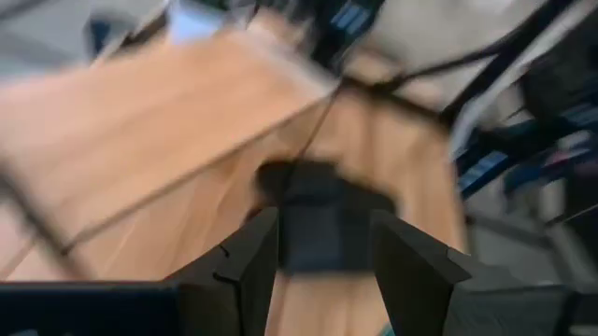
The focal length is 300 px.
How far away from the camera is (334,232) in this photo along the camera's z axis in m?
0.421

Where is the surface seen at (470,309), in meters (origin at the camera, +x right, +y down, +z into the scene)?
(0.030, 0.024, 0.053)

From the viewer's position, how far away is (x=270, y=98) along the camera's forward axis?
401mm

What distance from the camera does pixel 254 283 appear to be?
68 millimetres

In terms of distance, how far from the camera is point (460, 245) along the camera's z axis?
21.71 inches

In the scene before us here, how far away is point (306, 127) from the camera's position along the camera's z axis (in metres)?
0.597

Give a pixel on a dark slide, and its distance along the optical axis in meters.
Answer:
[321, 224], 0.433 meters

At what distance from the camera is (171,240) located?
391 mm

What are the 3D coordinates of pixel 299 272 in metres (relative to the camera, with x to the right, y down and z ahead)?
(-0.003, 0.140, 0.421)

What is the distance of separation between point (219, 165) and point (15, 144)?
0.248 m

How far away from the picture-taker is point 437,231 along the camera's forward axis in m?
0.552

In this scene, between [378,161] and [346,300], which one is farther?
[378,161]

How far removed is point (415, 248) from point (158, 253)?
0.376 metres

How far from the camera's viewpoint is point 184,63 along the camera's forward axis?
38.5cm

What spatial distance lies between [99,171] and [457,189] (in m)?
0.636

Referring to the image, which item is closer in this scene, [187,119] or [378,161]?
[187,119]

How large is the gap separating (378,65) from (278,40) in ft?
1.111

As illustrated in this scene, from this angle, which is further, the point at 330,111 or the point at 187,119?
the point at 330,111
